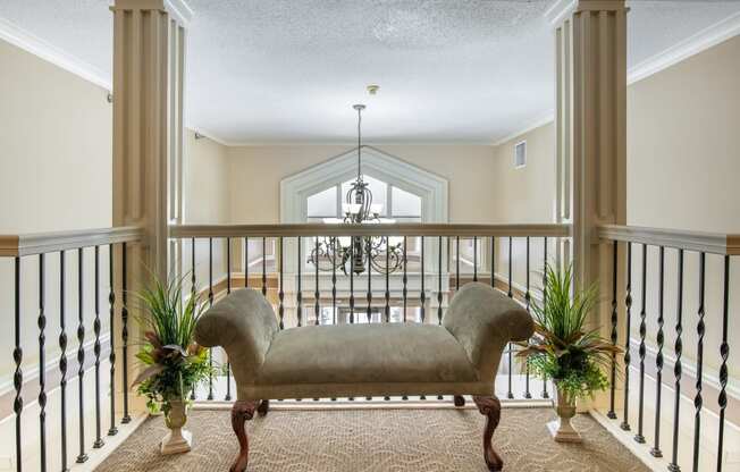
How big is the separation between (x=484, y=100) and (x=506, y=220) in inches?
107

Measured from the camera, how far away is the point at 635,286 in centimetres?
379

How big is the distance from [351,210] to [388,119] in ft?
5.75

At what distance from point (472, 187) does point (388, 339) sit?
231 inches

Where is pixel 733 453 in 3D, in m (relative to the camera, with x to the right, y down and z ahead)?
(1.76, 1.05, 2.16)

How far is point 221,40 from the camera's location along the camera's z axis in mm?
3047

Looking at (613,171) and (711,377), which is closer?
(613,171)

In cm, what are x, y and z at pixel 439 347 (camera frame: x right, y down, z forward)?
(29, 46, 183)

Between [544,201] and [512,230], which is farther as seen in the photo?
[544,201]

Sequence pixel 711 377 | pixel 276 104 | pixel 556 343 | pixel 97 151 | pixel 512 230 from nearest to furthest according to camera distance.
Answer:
1. pixel 556 343
2. pixel 512 230
3. pixel 711 377
4. pixel 97 151
5. pixel 276 104

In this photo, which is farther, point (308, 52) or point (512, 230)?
point (308, 52)

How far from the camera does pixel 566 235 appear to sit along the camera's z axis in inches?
95.5

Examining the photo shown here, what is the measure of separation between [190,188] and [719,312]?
18.1 ft

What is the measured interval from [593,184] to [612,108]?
1.36 ft

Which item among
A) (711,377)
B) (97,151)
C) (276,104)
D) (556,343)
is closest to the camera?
(556,343)

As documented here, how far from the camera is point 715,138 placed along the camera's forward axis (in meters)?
3.02

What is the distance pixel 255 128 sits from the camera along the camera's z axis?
20.1ft

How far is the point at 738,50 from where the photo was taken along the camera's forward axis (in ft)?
9.29

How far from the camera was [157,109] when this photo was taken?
91.4 inches

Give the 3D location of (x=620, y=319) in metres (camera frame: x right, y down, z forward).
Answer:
(1.36, 0.45, 2.42)

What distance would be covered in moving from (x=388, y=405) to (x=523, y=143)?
15.9 ft

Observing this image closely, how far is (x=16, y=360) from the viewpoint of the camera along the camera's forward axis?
150 cm

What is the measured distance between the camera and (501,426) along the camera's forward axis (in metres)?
2.15
